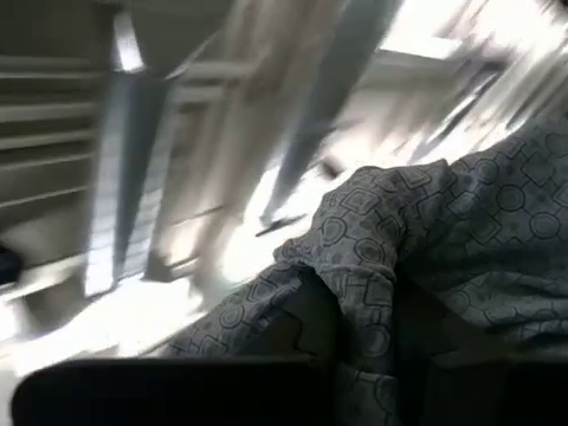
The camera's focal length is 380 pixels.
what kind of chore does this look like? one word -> laundry
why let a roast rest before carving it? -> Resting helps the meat hold on to its juices when it's cut.
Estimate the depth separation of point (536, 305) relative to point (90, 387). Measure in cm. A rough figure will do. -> approximately 8 centimetres
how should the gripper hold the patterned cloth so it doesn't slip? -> pinch a thick fold firmly
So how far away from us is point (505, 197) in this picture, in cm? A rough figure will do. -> approximately 12 centimetres
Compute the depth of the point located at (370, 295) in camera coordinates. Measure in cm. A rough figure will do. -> approximately 7 centimetres
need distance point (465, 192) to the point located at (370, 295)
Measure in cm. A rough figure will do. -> approximately 6 centimetres
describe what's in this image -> A grey cloth with a dark geometric pattern hangs bunched up close to the camera, in front of a blurry, tilted, brightly lit room.
